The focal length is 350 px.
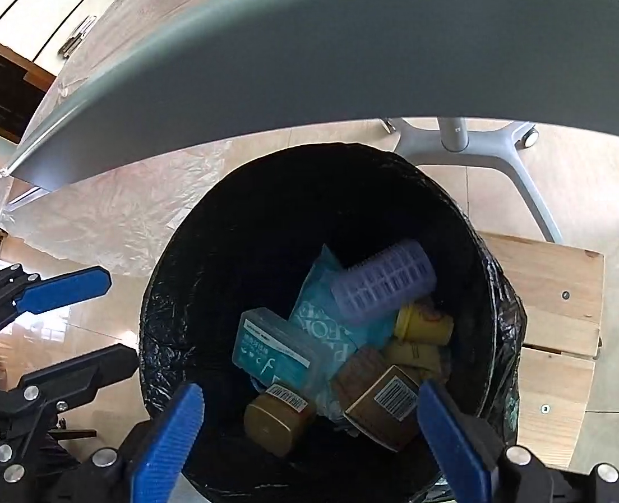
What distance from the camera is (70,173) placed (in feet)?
0.462

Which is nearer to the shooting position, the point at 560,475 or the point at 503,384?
the point at 560,475

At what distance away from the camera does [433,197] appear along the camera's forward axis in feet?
0.541

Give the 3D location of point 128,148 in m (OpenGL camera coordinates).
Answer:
(-0.066, 0.040, -0.111)

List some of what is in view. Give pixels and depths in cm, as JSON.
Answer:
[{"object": "purple hair roller", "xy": [383, 281], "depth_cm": 24.3}, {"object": "teal floss box", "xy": [273, 353], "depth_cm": 25.6}, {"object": "black bin", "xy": [161, 328], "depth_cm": 23.9}, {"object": "tan lid", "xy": [276, 420], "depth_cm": 22.4}, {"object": "wooden board", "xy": [554, 328], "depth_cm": 31.0}, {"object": "brown carton", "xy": [383, 406], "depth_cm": 20.7}]

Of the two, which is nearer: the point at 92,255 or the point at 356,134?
the point at 92,255

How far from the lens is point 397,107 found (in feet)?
0.226

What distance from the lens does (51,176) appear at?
14.8 cm

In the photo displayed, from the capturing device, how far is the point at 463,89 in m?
0.057

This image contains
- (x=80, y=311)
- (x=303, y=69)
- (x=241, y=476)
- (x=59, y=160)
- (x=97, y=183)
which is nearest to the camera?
(x=303, y=69)

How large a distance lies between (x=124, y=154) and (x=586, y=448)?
1004mm

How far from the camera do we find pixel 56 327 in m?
1.586

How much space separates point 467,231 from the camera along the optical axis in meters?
0.147

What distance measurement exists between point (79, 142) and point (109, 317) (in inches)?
59.69

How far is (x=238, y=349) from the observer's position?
0.276 m

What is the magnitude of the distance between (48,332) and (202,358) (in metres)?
2.079

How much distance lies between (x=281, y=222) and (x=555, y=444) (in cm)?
37.3

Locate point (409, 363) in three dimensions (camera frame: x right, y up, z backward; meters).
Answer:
(0.080, -0.088, -0.257)
